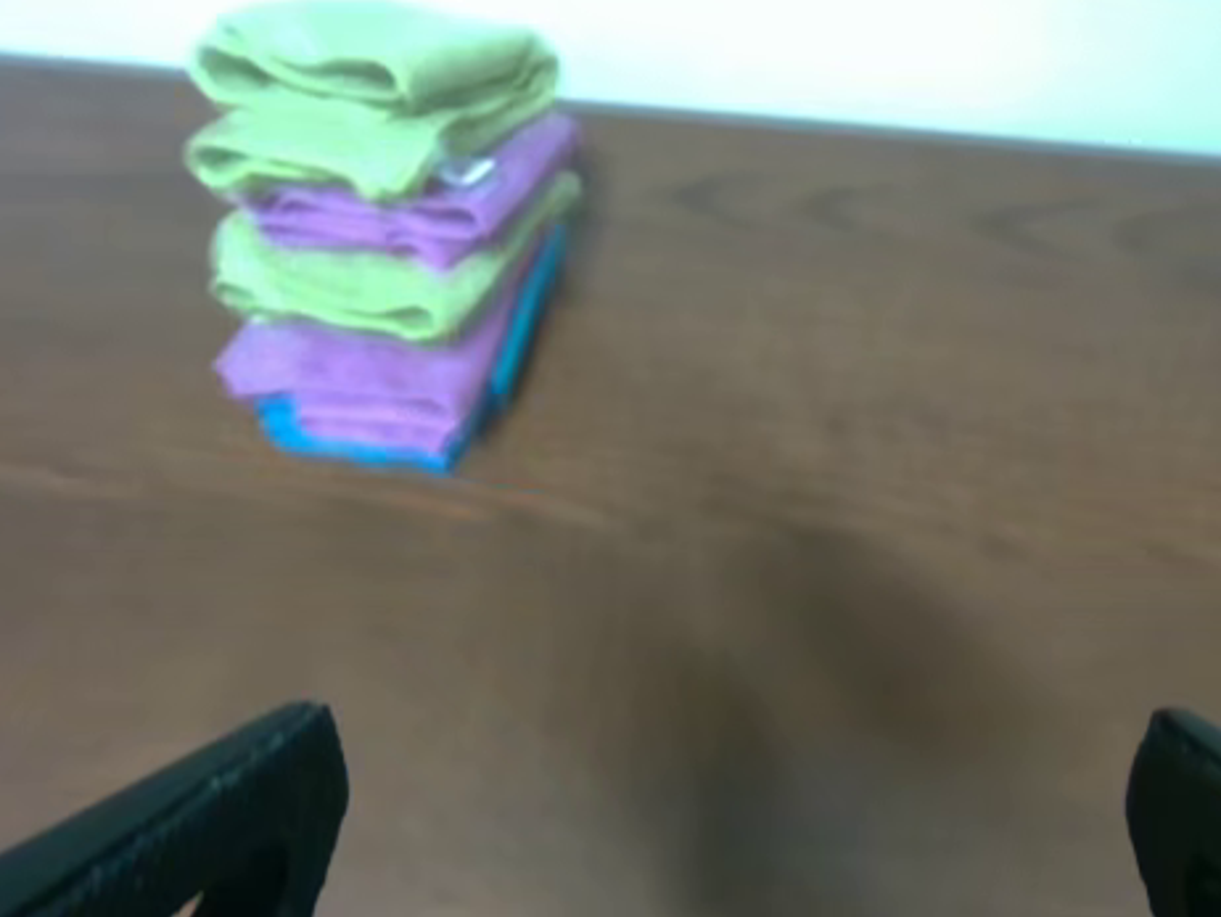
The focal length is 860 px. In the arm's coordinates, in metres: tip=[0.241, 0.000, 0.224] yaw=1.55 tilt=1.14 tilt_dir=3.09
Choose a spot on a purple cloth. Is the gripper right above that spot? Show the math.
Purple cloth: at (445, 223)
Going straight down, the gripper lands: below the image
Gap right in the image ≈ -0.114 m
Gap up in the image ≈ 0.269 m
Image right, in the arm's axes = (cos(yaw), sin(yaw)) = (cos(1.55), sin(1.55)) = (0.021, 1.000)
Image up, in the arm's axes = (-sin(yaw), cos(yaw)) = (-1.000, 0.021)
Move = gap right · image right + gap up · image up = -0.114 · (0.021, 1.000) + 0.269 · (-1.000, 0.021) = (-0.271, -0.108) m
Goal = tip + move = (0.241, 0.000) + (-0.271, -0.108) = (-0.030, -0.108) m
Length of the move = √((-0.271)² + (-0.108)²) = 0.292 m
Lined up (within 0.02 m)? 0.292 ≥ 0.02, so no
